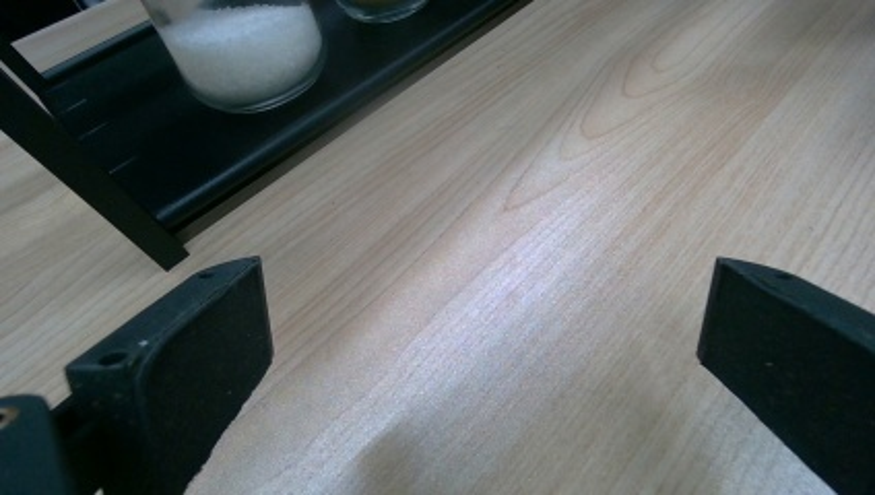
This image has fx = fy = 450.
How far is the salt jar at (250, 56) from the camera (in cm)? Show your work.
Physical span ≈ 6.1 cm
Endpoints: (172, 56), (322, 56)
Span in pixels = 322 - 172 = 150 px
Distance = focal length · physical span / span in pixels = 450 · 6.1 / 150 = 18.3 cm
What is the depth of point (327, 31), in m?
0.244
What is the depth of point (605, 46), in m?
0.206
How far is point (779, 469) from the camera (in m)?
0.094
